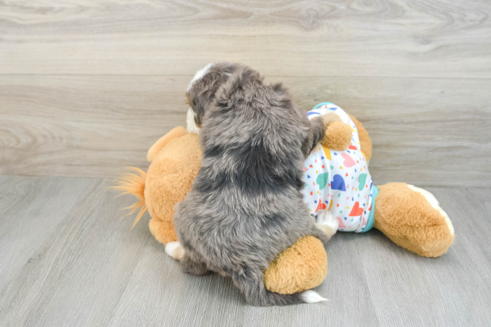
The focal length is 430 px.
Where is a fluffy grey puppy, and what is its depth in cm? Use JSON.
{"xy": [246, 181], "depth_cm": 45.7}
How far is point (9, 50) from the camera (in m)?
0.64
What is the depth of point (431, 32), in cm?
57.5
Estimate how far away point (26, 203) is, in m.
0.68
